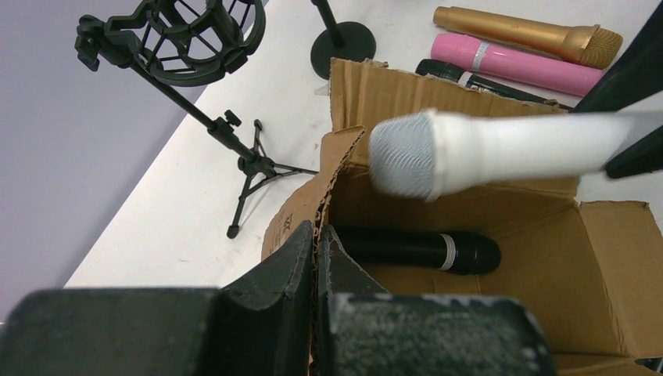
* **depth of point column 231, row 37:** 23 centimeters
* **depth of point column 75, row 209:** 56 centimeters
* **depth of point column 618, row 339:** 25 centimeters
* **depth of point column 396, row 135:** 18 centimeters
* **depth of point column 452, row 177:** 17 centimeters
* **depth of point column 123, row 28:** 25 centimeters
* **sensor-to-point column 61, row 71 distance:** 46 centimeters
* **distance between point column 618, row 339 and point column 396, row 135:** 24 centimeters
